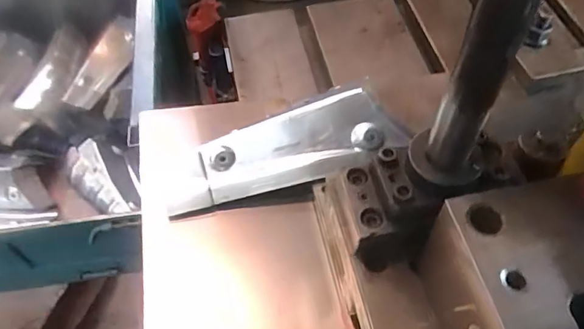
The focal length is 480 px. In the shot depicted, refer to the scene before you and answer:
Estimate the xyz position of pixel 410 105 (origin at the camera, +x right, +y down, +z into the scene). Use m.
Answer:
(0.162, -0.081, 0.655)

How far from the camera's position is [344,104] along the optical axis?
0.60 meters

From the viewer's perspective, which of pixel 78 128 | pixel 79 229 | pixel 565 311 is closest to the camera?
pixel 565 311

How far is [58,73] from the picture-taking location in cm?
124.4

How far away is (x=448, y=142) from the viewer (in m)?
0.34

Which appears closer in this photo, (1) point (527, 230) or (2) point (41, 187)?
(1) point (527, 230)

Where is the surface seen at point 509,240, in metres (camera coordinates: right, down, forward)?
(0.134, 0.047, 0.296)

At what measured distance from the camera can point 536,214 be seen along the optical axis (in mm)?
303

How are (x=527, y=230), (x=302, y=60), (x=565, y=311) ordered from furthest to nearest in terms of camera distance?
(x=302, y=60)
(x=527, y=230)
(x=565, y=311)

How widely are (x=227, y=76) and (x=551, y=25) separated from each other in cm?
55.6

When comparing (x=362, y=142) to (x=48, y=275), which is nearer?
(x=362, y=142)

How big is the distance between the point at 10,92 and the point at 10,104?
0.252 ft

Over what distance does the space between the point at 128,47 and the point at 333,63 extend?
678 mm

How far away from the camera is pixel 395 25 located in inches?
31.56

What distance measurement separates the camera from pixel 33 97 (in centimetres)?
113.1

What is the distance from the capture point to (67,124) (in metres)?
1.15

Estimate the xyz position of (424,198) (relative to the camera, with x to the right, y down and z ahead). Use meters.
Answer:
(0.102, 0.026, 0.371)

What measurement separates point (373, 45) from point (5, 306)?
1672mm

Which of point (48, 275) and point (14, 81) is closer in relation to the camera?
point (48, 275)

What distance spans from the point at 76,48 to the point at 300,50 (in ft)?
2.48

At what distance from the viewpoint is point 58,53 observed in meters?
1.24

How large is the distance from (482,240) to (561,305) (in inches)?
2.12

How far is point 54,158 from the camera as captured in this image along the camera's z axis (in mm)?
1183
